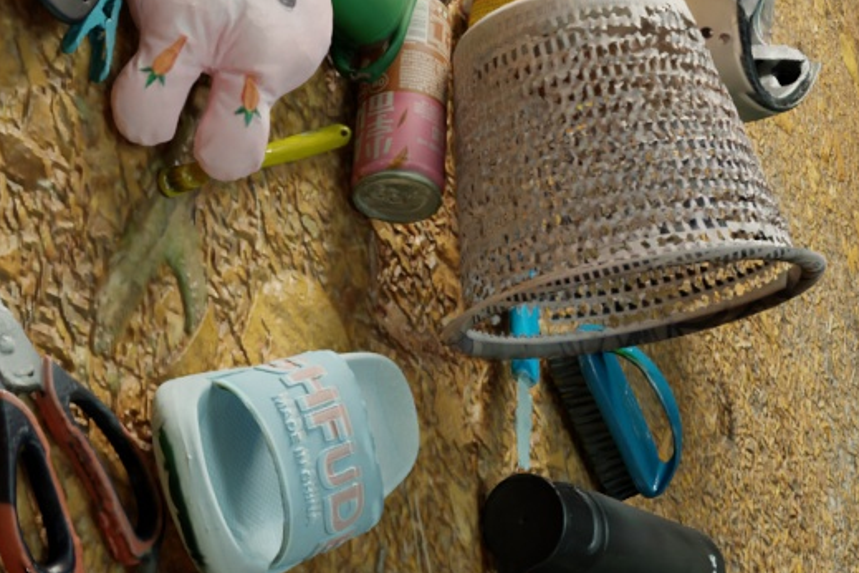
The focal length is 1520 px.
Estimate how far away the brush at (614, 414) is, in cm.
109.9
